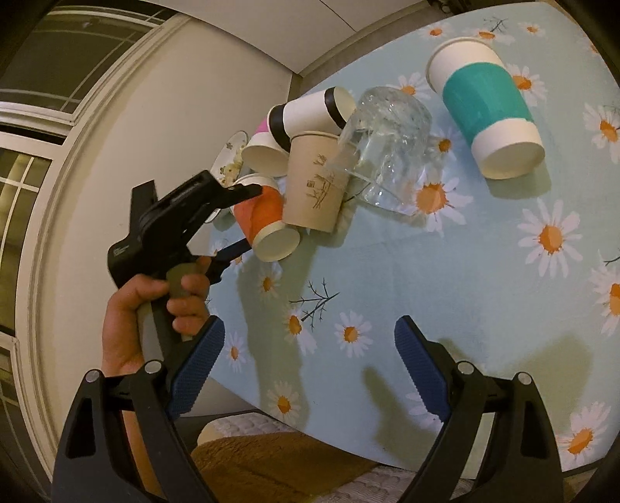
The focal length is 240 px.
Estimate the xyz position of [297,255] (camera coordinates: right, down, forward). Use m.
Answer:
(-0.011, -0.002, 0.273)

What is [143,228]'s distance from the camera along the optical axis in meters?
0.16

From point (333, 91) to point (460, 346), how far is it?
259mm

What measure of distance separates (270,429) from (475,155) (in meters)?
0.71

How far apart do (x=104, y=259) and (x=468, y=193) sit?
80.6 centimetres

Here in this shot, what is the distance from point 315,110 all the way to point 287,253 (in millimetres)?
166

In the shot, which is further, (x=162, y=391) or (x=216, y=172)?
(x=216, y=172)

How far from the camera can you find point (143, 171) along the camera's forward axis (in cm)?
61.9

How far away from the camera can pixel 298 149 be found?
0.667 ft

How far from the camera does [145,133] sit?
622 millimetres

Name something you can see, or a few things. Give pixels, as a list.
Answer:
- clear glass [387,142]
- teal-and-white cup [488,112]

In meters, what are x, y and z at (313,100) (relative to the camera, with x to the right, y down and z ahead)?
(0.007, -0.171, 0.218)

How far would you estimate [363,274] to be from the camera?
20.4cm

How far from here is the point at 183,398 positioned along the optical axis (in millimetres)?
67

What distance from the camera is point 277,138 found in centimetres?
25.9

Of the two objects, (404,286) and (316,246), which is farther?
(316,246)

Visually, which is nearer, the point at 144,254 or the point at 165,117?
the point at 144,254

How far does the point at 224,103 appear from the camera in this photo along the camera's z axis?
0.88 metres
